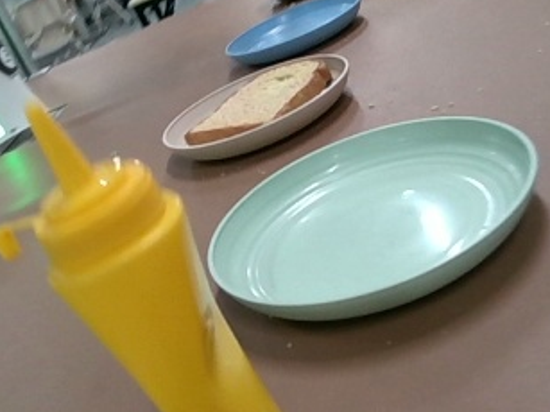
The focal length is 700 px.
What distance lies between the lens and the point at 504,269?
34.5 centimetres

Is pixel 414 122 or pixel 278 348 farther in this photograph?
pixel 414 122

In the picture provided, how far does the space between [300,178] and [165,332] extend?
30.1cm

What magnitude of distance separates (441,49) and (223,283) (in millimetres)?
413

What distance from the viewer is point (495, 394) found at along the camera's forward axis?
278mm

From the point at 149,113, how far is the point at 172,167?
25.4cm

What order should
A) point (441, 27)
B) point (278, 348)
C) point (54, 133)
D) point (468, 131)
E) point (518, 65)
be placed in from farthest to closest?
point (441, 27)
point (518, 65)
point (468, 131)
point (278, 348)
point (54, 133)

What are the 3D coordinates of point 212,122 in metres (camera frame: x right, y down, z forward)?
(-0.063, -0.083, 0.688)

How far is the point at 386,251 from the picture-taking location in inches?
15.37

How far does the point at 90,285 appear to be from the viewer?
0.191m

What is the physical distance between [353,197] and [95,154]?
46.8 cm

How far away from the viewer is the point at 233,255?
43.4 centimetres

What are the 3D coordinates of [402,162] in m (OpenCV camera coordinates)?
(0.086, -0.030, 0.470)

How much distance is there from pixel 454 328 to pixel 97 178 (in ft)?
0.637

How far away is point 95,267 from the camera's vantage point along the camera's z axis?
0.190 metres

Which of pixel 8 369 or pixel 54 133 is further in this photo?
pixel 8 369

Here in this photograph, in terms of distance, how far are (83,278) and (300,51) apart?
0.731m

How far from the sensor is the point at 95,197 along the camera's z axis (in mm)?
189

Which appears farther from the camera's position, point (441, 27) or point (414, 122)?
point (441, 27)

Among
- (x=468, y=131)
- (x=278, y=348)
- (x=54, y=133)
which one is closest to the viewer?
(x=54, y=133)

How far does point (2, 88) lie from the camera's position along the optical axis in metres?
1.094

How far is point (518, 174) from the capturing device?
391 mm

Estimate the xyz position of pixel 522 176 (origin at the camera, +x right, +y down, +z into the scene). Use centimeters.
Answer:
(13.8, -1.7, 38.9)
